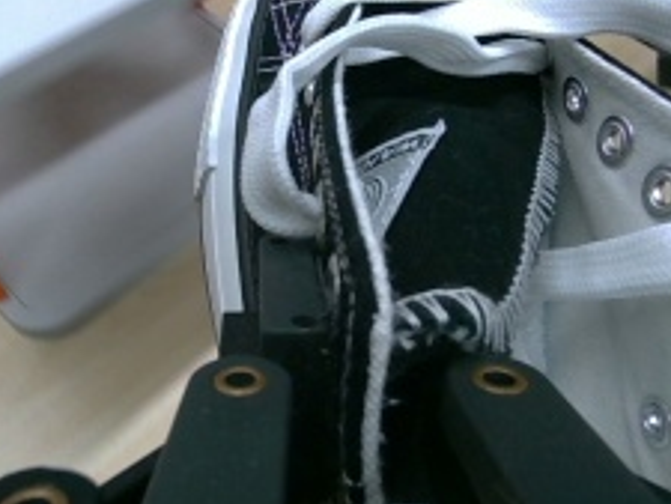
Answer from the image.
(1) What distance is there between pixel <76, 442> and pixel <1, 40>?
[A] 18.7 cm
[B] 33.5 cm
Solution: A
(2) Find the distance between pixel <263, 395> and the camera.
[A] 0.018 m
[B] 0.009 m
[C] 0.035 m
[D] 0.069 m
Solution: D
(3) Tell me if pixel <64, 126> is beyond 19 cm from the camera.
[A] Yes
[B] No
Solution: A
